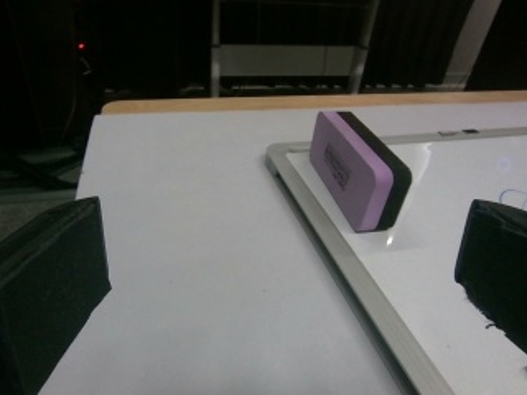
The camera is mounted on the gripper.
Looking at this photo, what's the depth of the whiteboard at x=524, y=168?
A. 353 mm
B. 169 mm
A.
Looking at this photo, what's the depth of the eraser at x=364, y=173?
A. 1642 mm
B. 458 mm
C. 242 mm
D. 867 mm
C.
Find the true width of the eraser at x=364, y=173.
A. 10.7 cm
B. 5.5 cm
B.
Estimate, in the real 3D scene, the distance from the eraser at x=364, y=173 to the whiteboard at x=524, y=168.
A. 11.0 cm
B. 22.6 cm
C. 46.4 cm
B.
